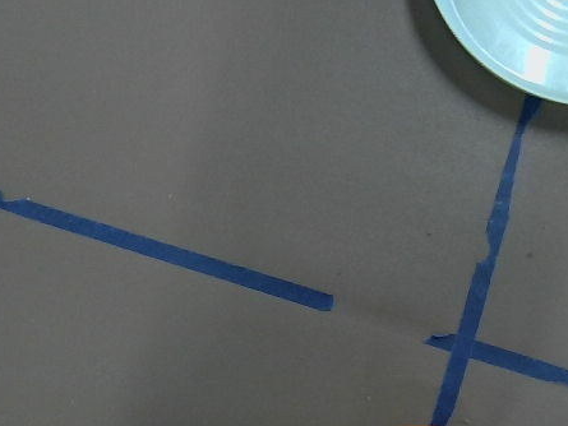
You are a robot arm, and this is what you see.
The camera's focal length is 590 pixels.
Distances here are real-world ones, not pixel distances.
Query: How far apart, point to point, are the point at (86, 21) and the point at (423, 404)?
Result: 0.27 meters
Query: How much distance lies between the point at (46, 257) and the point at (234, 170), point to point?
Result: 0.11 meters
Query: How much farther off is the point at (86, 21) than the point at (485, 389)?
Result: 0.05 meters
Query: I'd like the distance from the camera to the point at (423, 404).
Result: 0.28 meters
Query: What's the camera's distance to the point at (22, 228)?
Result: 0.32 meters
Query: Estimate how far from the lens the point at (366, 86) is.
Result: 0.32 meters
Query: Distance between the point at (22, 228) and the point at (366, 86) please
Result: 0.20 meters
